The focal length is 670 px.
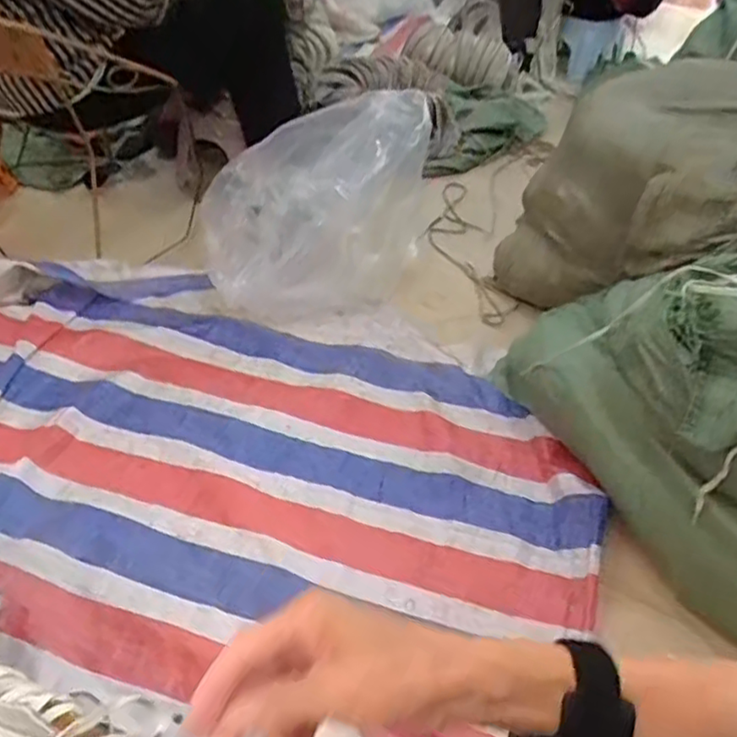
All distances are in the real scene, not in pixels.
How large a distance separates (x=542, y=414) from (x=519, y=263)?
35.1 cm

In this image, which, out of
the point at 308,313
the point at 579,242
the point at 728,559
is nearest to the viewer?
the point at 728,559

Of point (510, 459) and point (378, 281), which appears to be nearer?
point (510, 459)

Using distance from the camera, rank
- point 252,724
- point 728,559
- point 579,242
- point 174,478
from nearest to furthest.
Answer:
point 252,724 → point 728,559 → point 174,478 → point 579,242

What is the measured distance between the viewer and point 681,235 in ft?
3.260

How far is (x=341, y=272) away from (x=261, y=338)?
0.197m

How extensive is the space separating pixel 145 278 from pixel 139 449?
400 mm

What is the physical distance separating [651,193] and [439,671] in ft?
3.166

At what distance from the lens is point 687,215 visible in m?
0.963

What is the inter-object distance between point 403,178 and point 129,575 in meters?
0.837

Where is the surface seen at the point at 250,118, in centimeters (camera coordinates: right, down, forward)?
(-27.9, -59.2, 158.0)

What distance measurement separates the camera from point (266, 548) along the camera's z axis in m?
0.902

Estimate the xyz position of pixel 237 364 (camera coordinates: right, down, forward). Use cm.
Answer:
(-23.2, -0.7, 117.9)

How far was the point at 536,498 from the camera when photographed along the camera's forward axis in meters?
1.006

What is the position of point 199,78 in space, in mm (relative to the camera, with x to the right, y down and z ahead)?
(-358, -613, 1408)

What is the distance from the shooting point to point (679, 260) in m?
0.985

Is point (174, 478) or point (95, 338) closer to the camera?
point (174, 478)

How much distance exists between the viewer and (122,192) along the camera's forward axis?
158.3 centimetres

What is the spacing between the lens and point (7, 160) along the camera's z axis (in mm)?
1572

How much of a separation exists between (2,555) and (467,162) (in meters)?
1.313

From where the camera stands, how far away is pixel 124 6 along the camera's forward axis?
102.5cm

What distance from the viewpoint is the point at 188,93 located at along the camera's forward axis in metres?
1.358

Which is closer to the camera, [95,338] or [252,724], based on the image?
[252,724]
